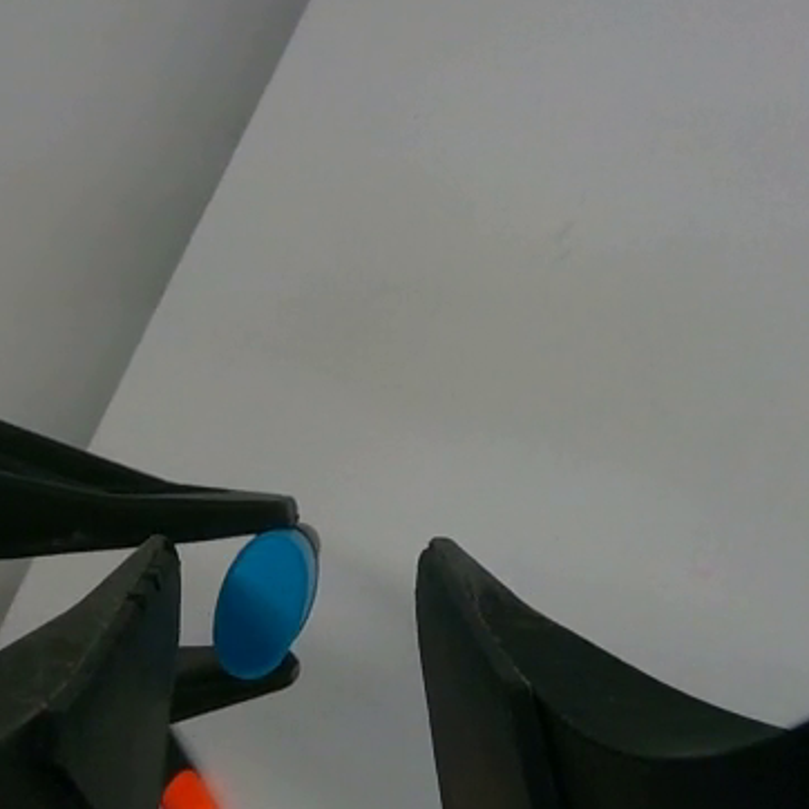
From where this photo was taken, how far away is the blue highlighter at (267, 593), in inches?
about 6.0 in
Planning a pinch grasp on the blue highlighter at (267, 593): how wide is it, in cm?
about 1.6 cm
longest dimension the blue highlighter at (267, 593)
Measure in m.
about 0.028 m
